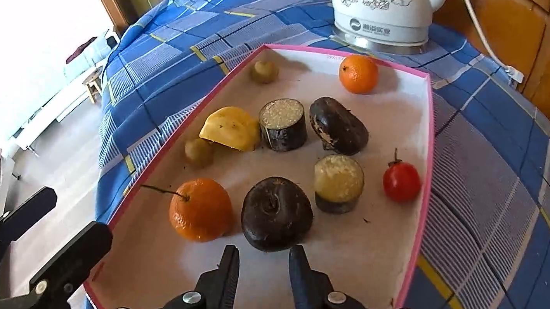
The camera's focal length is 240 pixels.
If image x increased to the left instead, would the x of the large orange @ (200, 209) minus the x of the dark oval fruit @ (339, 125) be positive or negative? Answer in JSON. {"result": "positive"}
If the picture were rotated 90 degrees clockwise, would the dark round fruit @ (276, 213) appear above or below the red tomato @ (401, 181)? Answer in JSON. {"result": "above"}
As the camera sees it, on which side, left or right, is the dark oval fruit @ (339, 125) free to be touched without a sideways swipe also catching the large orange @ (200, 209)? Answer in JSON. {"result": "right"}
